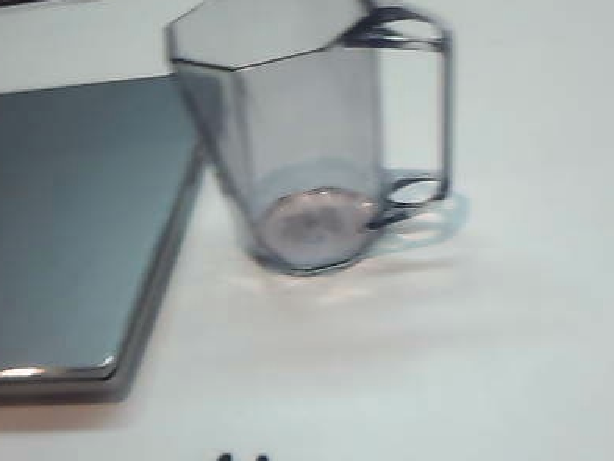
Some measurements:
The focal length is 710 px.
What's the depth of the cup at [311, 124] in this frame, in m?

0.256 m.

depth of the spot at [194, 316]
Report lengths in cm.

29.6 cm.

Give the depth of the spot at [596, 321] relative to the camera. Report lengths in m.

0.259 m.

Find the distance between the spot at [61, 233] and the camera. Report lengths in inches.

12.8 in.

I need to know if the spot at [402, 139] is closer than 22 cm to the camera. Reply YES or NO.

NO.

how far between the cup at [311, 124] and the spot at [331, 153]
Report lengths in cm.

1.7 cm.

